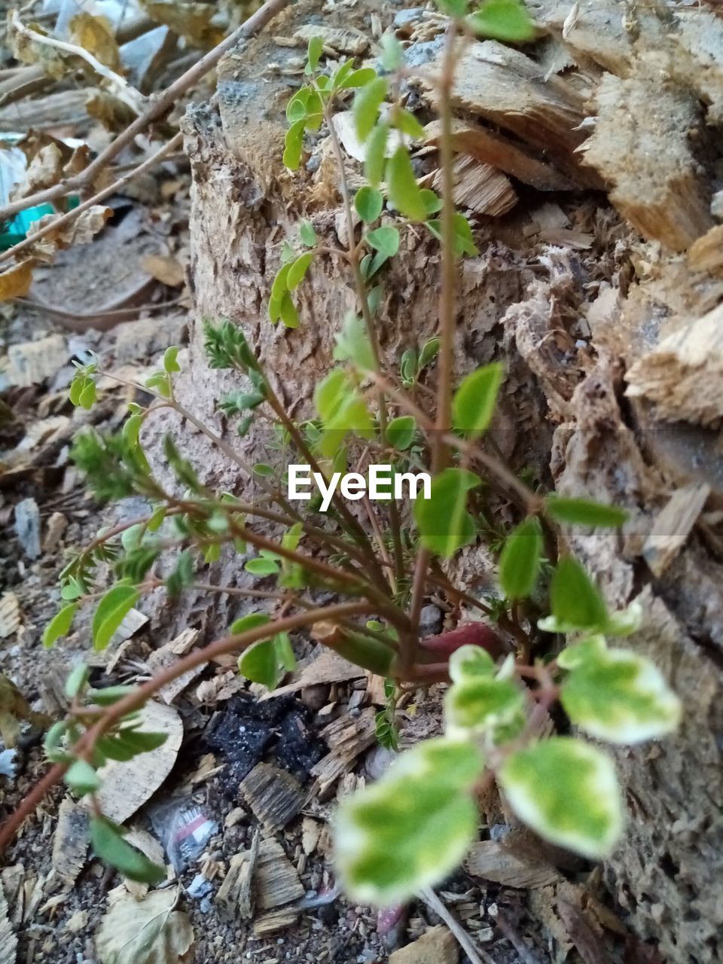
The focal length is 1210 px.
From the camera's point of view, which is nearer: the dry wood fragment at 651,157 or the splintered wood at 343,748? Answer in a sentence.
It's the dry wood fragment.
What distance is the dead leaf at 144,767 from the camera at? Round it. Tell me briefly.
Depth: 34 centimeters.
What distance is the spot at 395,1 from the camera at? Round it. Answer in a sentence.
It's roughly 38 centimeters from the lens.
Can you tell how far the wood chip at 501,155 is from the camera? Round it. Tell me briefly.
Estimated at 33 centimeters.
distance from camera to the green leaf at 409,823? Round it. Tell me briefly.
19 centimeters or so.
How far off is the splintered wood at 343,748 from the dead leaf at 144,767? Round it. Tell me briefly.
Looks like 6 centimeters.
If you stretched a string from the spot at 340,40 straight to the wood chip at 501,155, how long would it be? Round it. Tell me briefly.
Just about 8 centimeters.
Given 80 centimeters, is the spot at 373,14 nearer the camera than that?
yep
